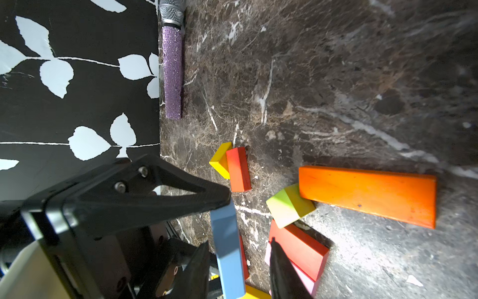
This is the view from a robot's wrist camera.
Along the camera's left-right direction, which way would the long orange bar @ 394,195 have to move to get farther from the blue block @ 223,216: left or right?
Right.
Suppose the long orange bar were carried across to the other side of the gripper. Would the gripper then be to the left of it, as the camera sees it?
No.
